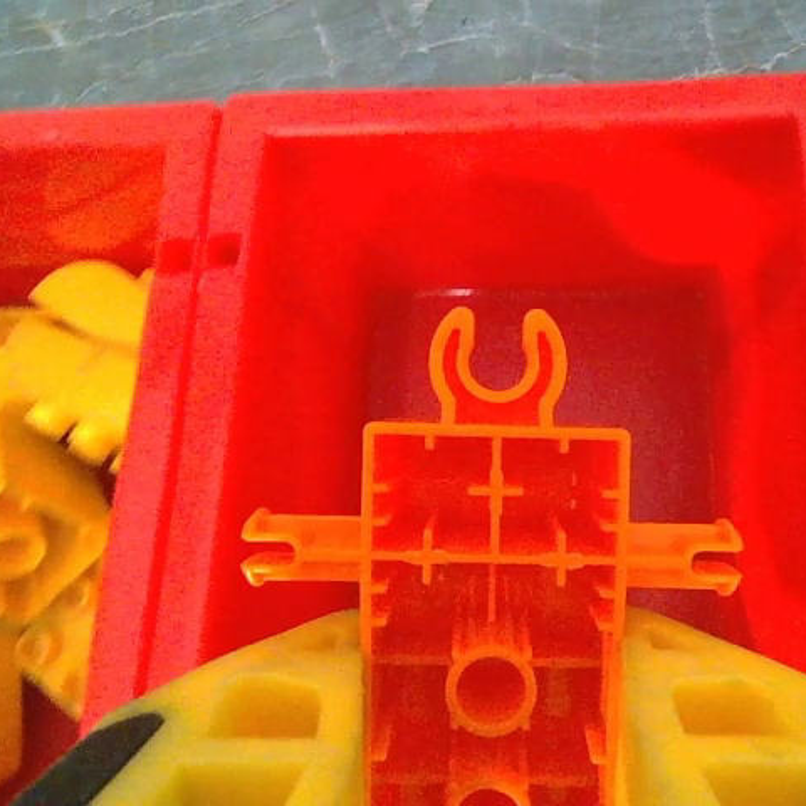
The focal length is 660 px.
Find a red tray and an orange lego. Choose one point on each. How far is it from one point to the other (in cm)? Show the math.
Red tray: at (684, 222), depth ≈ 15.3 cm
Orange lego: at (494, 549), depth ≈ 8.0 cm
Offset in the image plane ≈ 7.4 cm
Depth offset = 15.3 - 8.0 = 7.3 cm
Straight-line distance = sqrt(offset in the image plane^2 + depth offset^2) = sqrt(7.4^2 + 7.3^2) = 10.4 cm
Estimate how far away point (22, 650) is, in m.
0.169
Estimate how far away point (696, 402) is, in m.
0.183
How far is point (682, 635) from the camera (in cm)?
8.2
